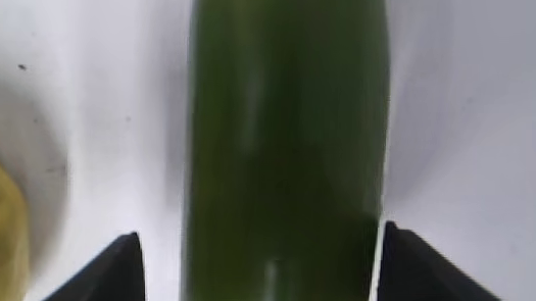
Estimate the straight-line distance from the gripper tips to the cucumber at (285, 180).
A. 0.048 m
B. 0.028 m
B
